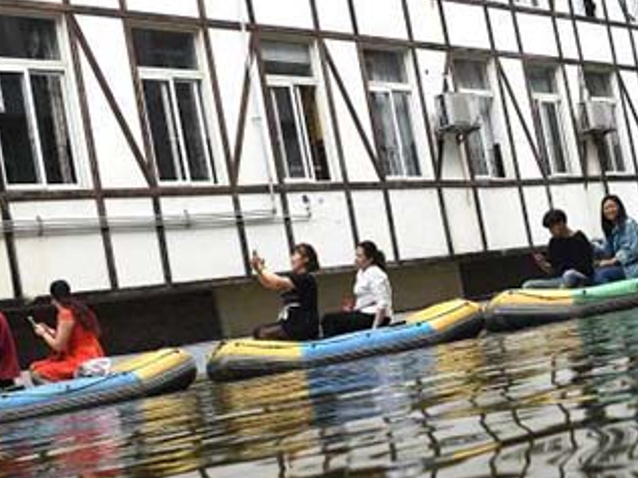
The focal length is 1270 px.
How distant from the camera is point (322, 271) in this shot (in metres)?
16.9

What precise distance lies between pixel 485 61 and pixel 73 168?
870cm

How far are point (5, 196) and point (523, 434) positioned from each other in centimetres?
1075

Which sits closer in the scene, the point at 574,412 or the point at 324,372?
the point at 574,412

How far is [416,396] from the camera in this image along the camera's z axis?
637cm

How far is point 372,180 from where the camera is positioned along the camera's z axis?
59.1ft

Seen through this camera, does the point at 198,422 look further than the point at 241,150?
No

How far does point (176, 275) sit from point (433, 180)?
5288 millimetres

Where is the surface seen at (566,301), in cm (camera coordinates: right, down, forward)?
(274, 70, 1419)

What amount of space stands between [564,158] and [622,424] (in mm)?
18792

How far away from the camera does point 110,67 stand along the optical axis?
49.8 ft

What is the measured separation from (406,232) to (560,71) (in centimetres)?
583

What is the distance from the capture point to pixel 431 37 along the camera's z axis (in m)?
19.9

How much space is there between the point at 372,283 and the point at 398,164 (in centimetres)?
491

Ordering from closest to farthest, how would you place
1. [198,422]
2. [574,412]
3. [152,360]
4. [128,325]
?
1. [574,412]
2. [198,422]
3. [152,360]
4. [128,325]

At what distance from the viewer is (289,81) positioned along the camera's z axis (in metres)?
17.6

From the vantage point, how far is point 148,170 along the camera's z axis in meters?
15.2

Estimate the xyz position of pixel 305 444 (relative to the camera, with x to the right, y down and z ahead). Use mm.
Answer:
(-49, 754, 4623)

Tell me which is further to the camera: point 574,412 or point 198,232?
point 198,232

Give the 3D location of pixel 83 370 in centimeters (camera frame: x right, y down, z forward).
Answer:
(-225, 125, 1204)

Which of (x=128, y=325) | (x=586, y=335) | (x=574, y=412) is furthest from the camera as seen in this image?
(x=128, y=325)

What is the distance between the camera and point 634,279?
14571 millimetres

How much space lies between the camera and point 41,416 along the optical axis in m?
11.2
